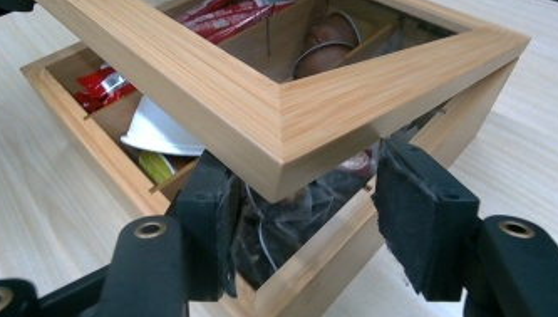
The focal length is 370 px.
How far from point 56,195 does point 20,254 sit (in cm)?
4.4

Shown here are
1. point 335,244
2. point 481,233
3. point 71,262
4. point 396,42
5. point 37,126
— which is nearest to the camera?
point 481,233

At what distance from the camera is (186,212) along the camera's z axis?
0.226 ft

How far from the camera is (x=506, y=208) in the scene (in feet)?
0.796

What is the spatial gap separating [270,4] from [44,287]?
255mm

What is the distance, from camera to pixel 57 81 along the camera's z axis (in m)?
0.223

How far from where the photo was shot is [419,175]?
0.077 metres

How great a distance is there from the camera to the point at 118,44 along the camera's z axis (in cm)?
10.0

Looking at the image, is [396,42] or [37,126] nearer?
[396,42]

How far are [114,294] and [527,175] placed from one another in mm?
288

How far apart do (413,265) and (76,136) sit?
0.184m

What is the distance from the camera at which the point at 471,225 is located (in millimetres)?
70

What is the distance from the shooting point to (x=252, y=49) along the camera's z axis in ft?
0.872

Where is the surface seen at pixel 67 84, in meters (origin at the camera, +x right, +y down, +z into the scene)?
(-0.147, -0.052, 0.250)

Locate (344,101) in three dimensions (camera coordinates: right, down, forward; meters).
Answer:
(0.017, -0.014, 0.092)

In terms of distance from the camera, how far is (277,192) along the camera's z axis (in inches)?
2.96

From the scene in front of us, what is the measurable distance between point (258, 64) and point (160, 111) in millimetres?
106

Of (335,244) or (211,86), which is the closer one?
(211,86)

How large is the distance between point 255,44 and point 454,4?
286 mm

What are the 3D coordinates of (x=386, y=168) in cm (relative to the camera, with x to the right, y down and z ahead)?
(2.6, 0.2, 8.8)

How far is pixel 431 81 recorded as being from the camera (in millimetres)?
125

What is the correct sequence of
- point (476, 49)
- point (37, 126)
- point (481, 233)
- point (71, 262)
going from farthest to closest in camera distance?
point (37, 126) → point (71, 262) → point (476, 49) → point (481, 233)
